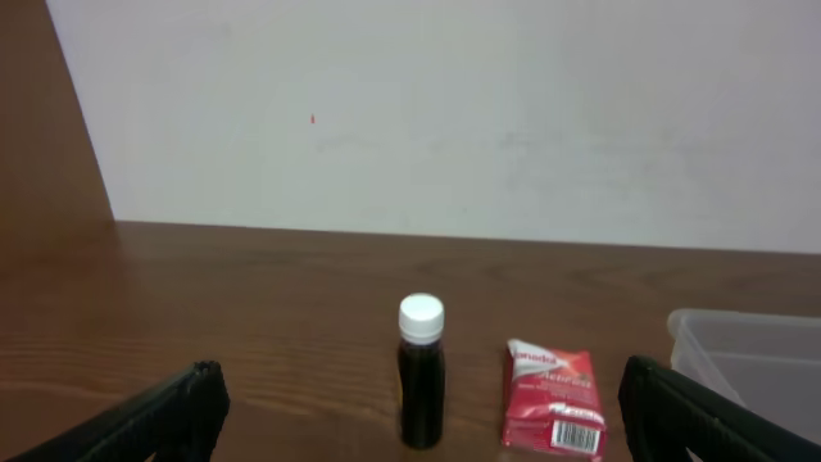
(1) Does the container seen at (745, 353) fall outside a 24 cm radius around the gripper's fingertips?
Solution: yep
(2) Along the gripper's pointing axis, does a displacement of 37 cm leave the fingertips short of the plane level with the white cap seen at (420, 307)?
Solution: nope
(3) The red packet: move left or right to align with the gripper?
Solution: left
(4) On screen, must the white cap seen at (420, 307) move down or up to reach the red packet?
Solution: down
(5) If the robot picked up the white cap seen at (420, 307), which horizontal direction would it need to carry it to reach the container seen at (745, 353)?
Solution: right
